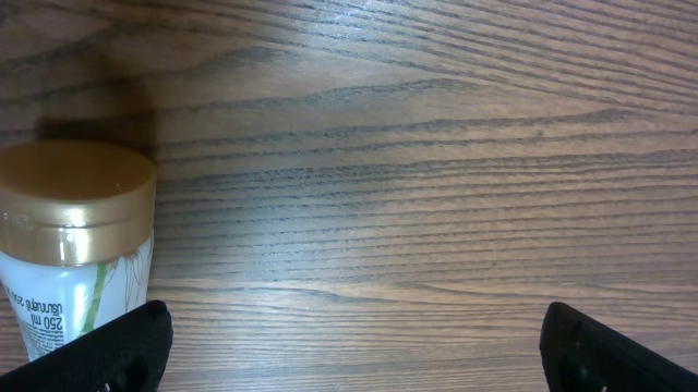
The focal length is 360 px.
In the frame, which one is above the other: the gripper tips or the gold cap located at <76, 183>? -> The gold cap located at <76, 183>.
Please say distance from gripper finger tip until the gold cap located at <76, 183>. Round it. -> 10 cm.
